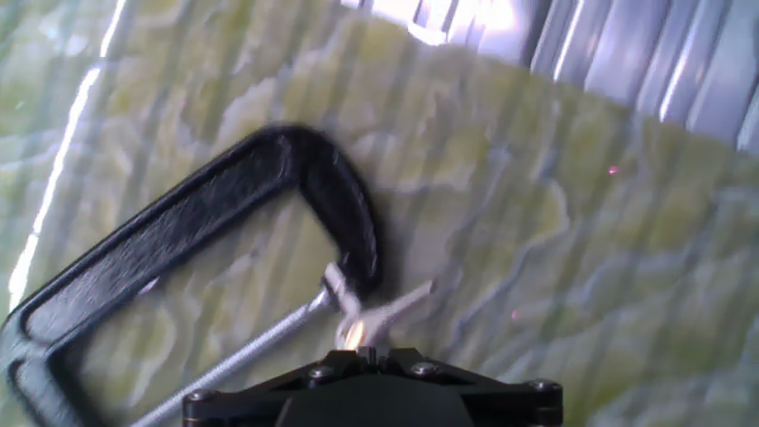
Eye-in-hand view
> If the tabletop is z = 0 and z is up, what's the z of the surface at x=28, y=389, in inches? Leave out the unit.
0.6
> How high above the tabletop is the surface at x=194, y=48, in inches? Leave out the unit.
0.0
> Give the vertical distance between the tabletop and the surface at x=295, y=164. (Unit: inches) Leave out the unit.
0.6
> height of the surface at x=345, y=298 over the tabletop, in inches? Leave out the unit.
1.0
